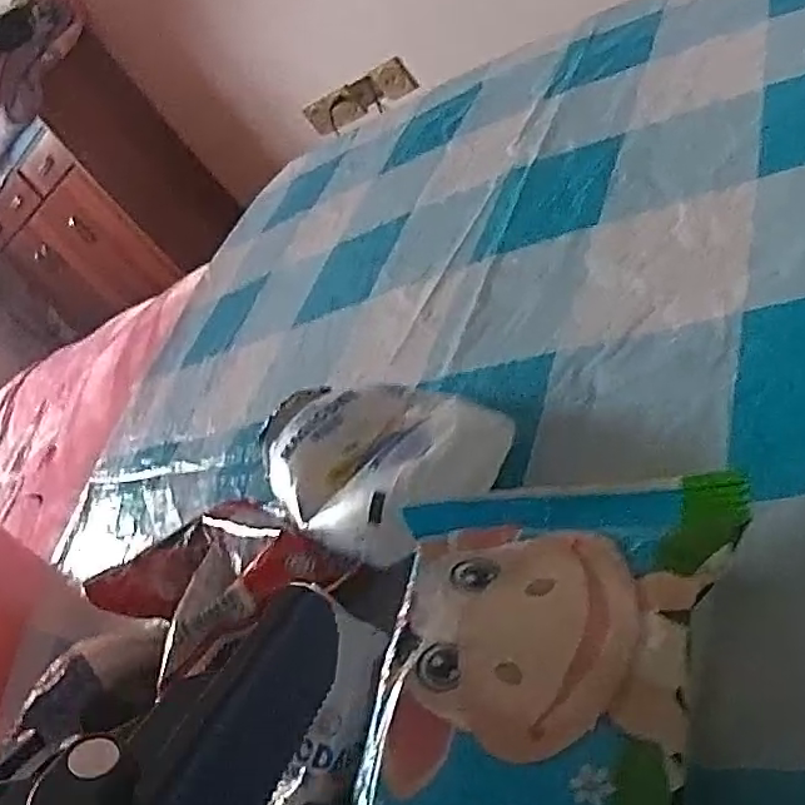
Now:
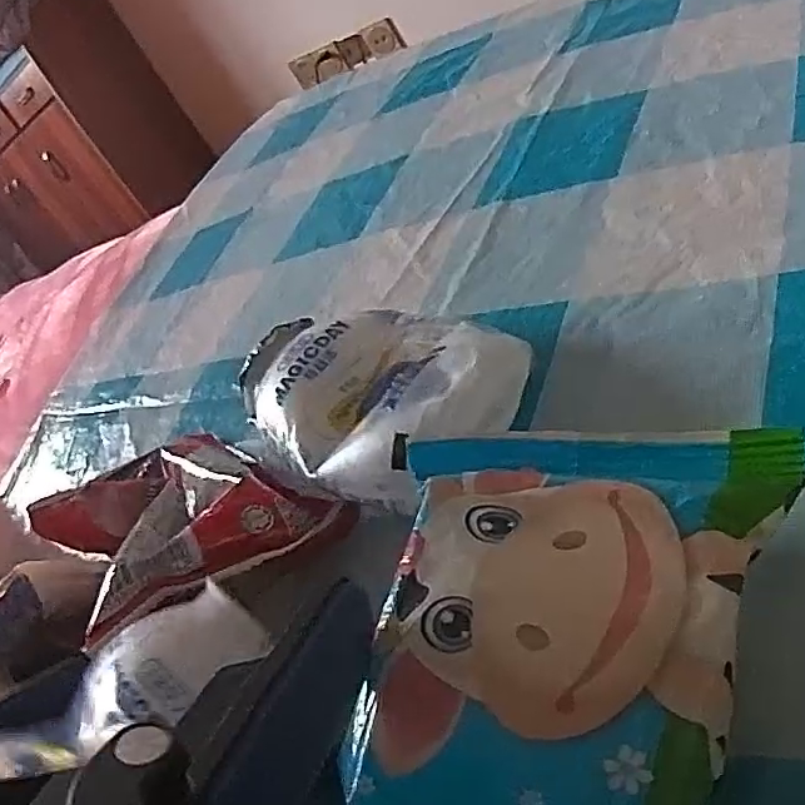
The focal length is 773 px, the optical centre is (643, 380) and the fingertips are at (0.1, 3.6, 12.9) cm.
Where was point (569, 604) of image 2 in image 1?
[539, 643]
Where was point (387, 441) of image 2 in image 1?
[367, 500]
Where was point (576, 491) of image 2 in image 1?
[545, 543]
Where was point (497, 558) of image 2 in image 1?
[478, 607]
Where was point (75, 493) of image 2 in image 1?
[126, 567]
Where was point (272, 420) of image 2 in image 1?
[281, 481]
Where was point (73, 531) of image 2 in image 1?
[127, 602]
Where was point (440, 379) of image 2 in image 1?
[422, 446]
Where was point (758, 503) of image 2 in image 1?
[704, 543]
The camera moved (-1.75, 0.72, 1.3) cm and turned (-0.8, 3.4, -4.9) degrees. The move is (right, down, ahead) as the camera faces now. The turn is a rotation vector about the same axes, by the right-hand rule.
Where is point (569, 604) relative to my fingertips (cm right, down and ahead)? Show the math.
In image 1: (539, 643)
Lens distortion: small
With the camera's turn undone = (539, 643) rotated by (0.8, -3.4, 4.9) degrees = (471, 622)
Parallax in x = 471 - 569 = -98 px
Pixels from centre = 471 - 643 = -172 px
Depth = (focal length × move right - pixels from centre × move ahead) / parallax = (773 × (-1.75) - (-172) × 1.3) / (-98) = (-1352.75 - (-223.6)) / (-98) = -1129.15 / (-98) = 11.5 cm
Right of the camera ≈ -1.1 cm
Down from the camera ≈ 3.5 cm
From the fingertips = (right, down, depth) - fingertips = (-1.1, 3.5, 11.5) - (0.1, 3.6, 12.9) = (-1.2, -0.1, -1.4) cm
Between the fingers? yes
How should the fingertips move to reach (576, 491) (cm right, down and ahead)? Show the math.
In image 1: (545, 543)
Lens distortion: small
With the camera's turn undone = (545, 543) rotated by (0.8, -3.4, 4.9) degrees = (485, 522)
Parallax in x = 485 - 576 = -91 px
Pixels from centre = 485 - 643 = -158 px
Depth = (focal length × move right - pixels from centre × move ahead) / parallax = (773 × (-1.75) - (-158) × 1.3) / (-91) = (-1352.75 - (-205.4)) / (-91) = -1147.35 / (-91) = 12.6 cm
Right of the camera = (x - centre x) × depth / focal length = (576 - 643) × 12.6 / 773 = -1.1 cm
Down from the camera = (y - centre y) × depth / focal length = (491 - 380) × 12.6 / 773 = 1.8 cm
From the fingertips = (right, down, depth) - fingertips = (-1.1, 1.8, 12.6) - (0.1, 3.6, 12.9) = (-1.2, -1.8, -0.3) cm
Between the fingers? no
